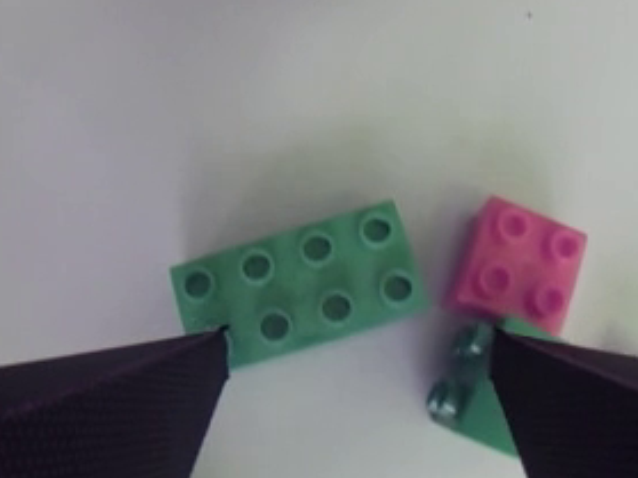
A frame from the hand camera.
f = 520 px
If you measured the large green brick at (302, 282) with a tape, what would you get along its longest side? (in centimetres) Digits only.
6.1
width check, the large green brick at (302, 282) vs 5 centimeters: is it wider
No.
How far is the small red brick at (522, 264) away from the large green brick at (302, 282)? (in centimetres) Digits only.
5.8
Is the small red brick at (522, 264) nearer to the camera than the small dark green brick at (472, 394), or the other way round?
small dark green brick
